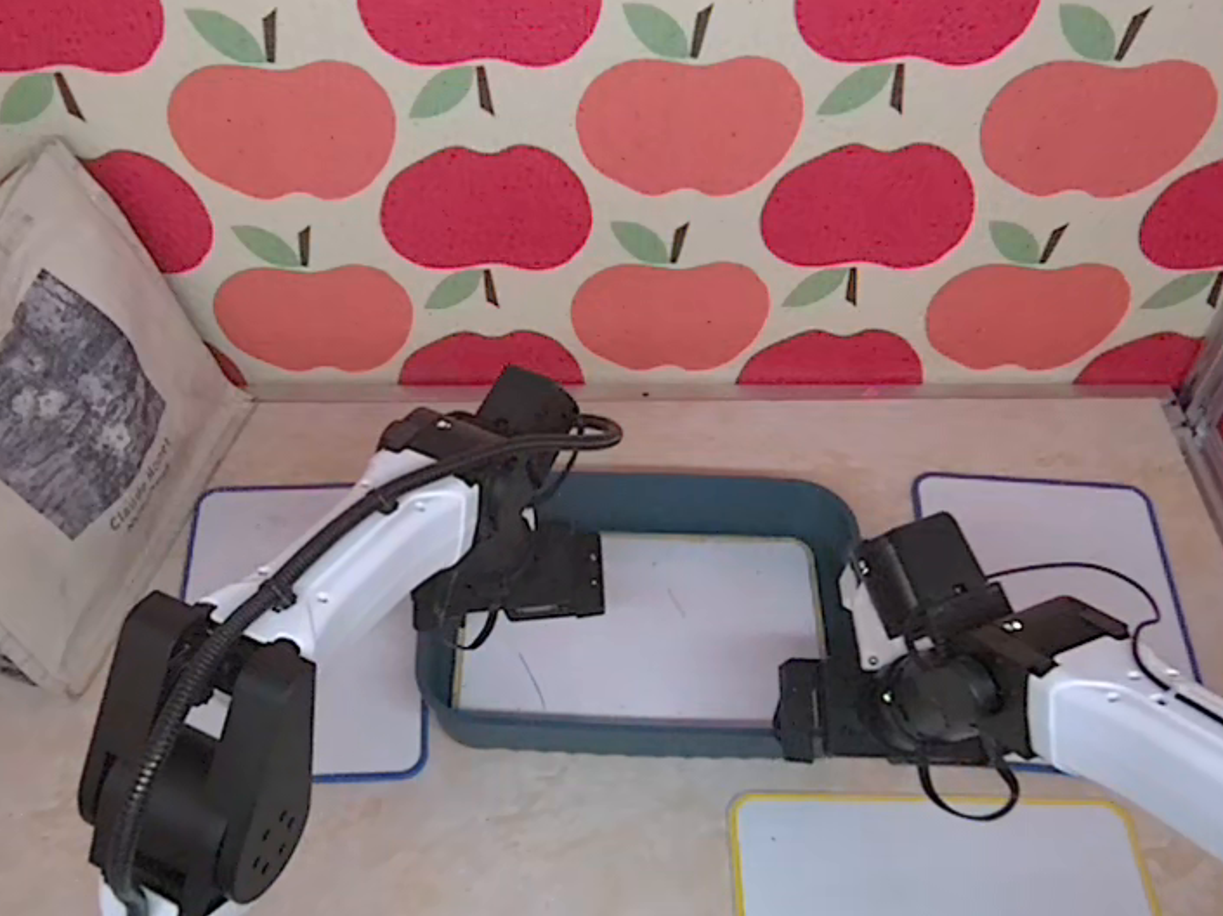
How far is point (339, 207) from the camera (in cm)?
112.6
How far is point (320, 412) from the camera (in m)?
1.22
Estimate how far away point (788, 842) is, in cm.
94.0
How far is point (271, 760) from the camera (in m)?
0.55
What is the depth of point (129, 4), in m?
0.98
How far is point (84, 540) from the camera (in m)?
1.03
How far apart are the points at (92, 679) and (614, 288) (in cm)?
57.3
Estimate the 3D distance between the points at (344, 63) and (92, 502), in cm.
40.9
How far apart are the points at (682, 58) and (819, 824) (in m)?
0.61
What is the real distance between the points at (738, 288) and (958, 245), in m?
0.20
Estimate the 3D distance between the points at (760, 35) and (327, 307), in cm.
46.1
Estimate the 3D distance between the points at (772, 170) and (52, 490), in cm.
66.4
